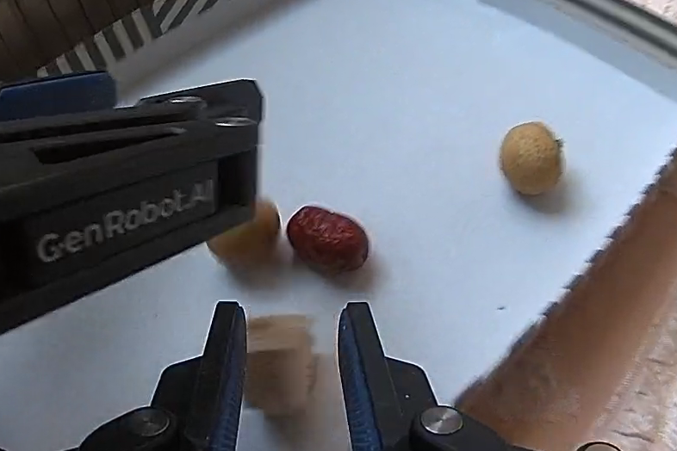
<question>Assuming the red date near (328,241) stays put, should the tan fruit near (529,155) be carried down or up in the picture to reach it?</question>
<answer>Down</answer>
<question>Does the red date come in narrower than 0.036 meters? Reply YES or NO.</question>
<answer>YES</answer>
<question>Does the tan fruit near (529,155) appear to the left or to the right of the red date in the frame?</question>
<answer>Right</answer>
